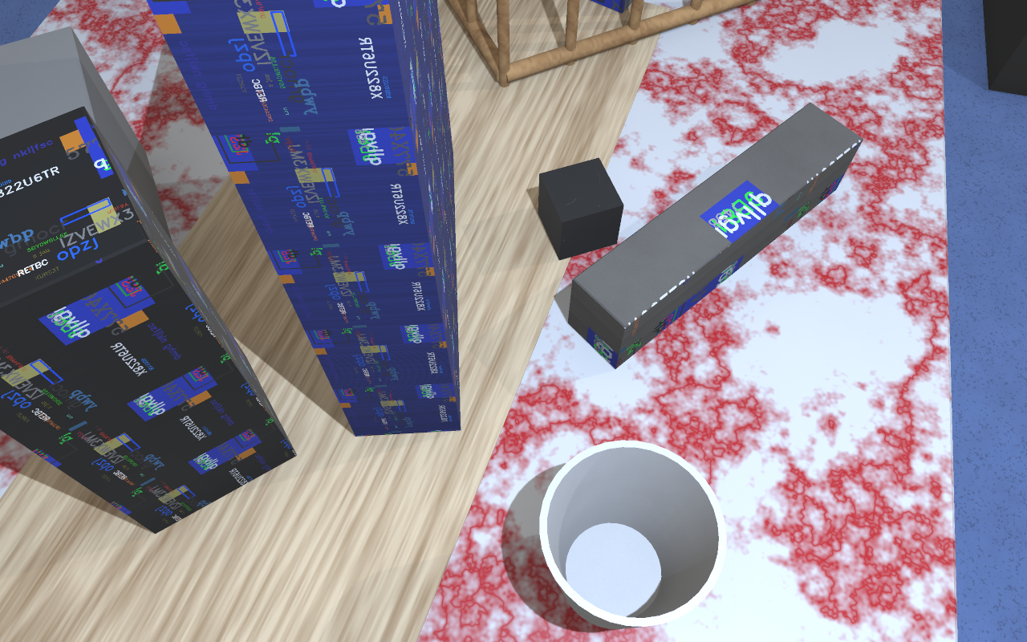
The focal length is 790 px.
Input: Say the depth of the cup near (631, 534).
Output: 37.7 cm
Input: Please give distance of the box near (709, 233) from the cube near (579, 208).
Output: 7.1 cm
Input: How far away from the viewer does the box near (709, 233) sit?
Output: 41.3 cm
